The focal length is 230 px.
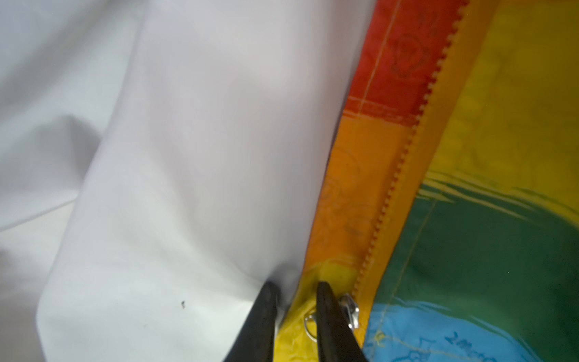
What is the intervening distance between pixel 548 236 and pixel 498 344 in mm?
45

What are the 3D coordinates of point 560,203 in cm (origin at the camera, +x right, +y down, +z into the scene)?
(9.0, 0.7, 7.4)

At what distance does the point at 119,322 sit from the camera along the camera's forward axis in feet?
0.332

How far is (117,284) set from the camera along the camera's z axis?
96 mm

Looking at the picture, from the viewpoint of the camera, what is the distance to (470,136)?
0.071 meters

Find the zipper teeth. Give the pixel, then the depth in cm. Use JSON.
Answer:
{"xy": [401, 163], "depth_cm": 7.7}

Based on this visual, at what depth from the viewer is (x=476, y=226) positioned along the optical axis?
8.1 centimetres

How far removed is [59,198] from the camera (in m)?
0.088

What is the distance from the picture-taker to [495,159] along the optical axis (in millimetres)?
72

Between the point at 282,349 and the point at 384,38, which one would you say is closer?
the point at 384,38

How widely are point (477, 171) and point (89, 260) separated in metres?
0.144

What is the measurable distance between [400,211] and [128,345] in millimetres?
124

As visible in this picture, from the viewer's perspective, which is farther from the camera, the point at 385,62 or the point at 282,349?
the point at 282,349

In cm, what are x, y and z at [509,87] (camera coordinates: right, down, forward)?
(6.7, -2.7, 6.6)

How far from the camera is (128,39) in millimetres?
75

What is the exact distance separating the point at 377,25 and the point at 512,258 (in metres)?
0.091

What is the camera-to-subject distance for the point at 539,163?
2.81 inches

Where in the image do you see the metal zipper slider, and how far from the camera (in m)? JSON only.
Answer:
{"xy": [351, 309], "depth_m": 0.090}
